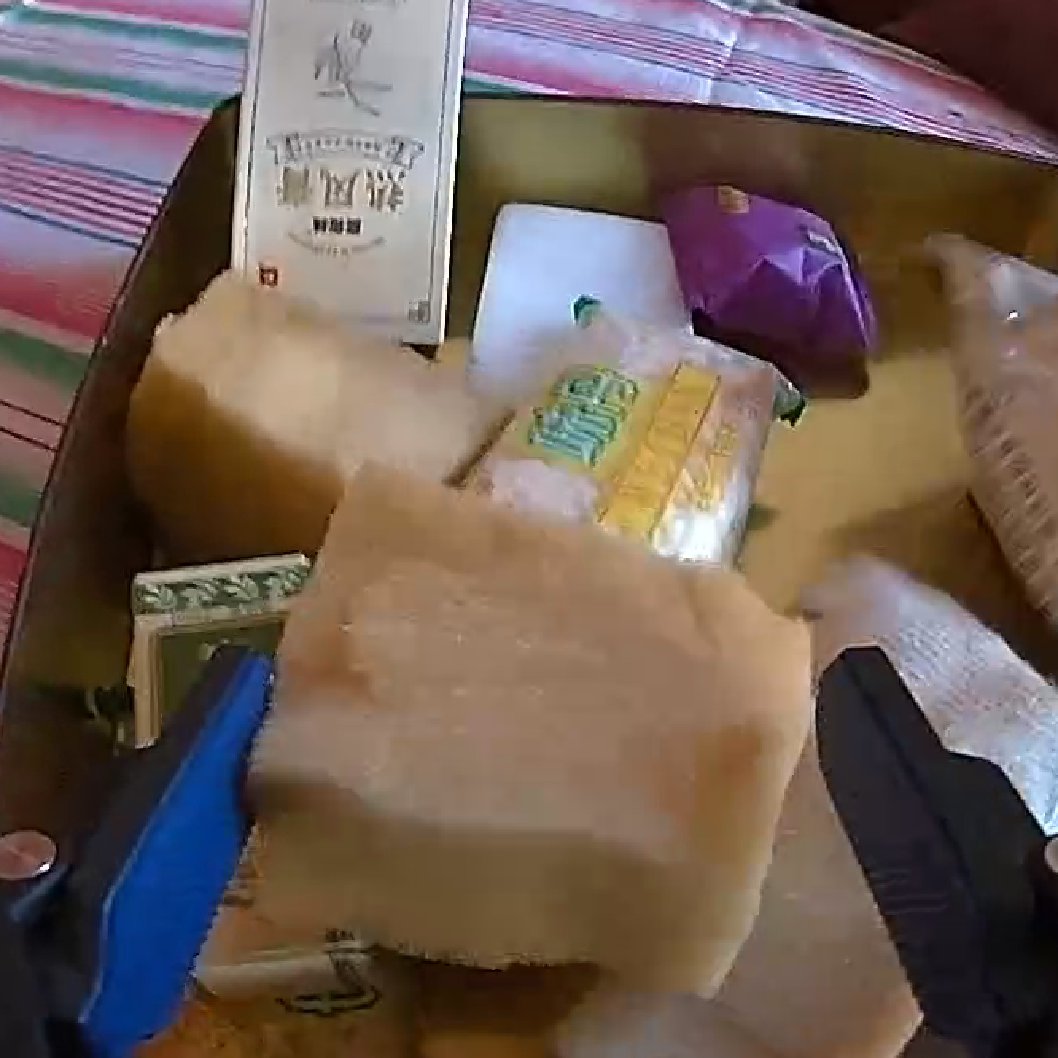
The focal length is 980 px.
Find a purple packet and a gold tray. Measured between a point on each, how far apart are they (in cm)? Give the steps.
Purple packet: at (777, 274), depth ≈ 25.7 cm
Gold tray: at (93, 497), depth ≈ 17.6 cm
Difference across the image ≈ 15.9 cm
Depth difference = 25.7 - 17.6 = 8.1 cm
Straight-line distance = √(difference across the image² + depth difference²) = √(15.9² + 8.1²) = 17.8 cm
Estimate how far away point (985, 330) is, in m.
0.20
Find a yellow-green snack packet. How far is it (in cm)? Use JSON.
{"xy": [649, 449], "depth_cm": 18.5}
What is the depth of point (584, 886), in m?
0.10
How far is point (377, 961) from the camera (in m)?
0.13
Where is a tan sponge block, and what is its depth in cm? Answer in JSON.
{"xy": [538, 751], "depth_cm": 10.4}
